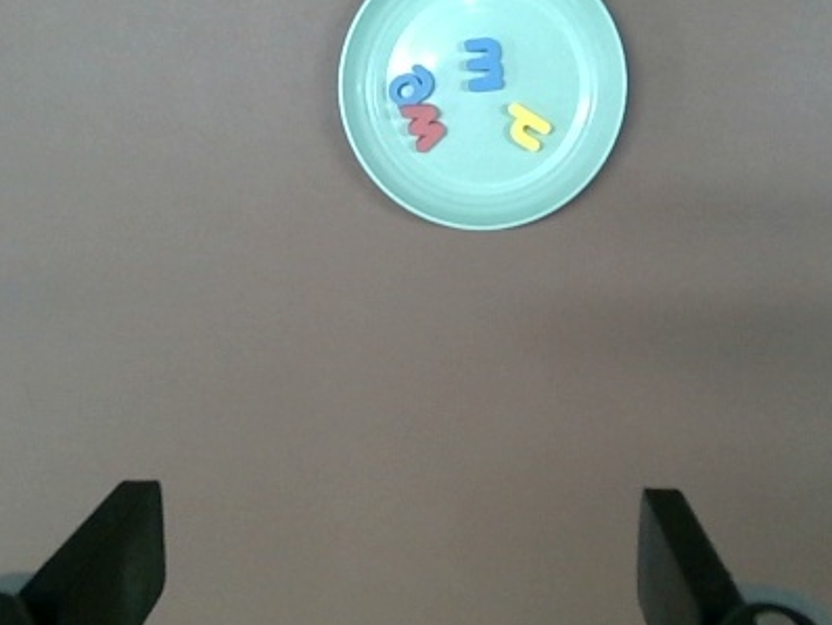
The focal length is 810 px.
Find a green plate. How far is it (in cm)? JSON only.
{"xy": [481, 34], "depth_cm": 57.7}
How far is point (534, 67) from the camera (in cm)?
57.9
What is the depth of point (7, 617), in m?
0.105
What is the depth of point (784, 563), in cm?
63.0
